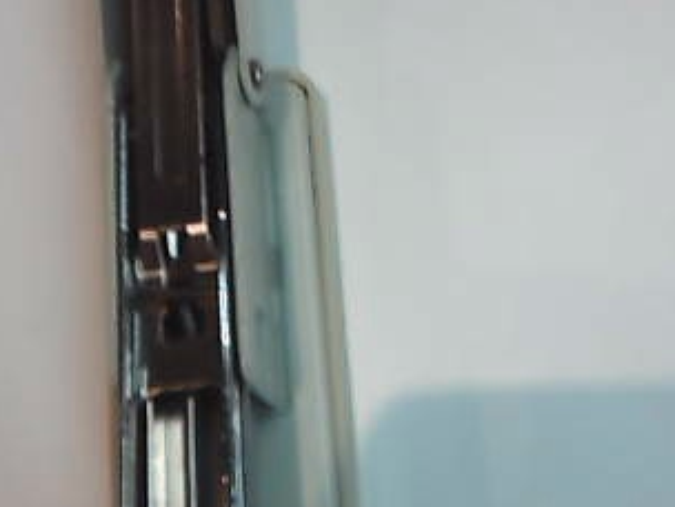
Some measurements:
- point <5, 379> observed depth (centimeters): 17.0
- viewer distance to point <576, 32> (centimeters): 17.4
- point <196, 485> compared to point <294, 72>, nearer: point <196, 485>
- camera depth of point <129, 354> (centimeters): 13.8
- depth reading for point <494, 472> (centimeters): 15.2
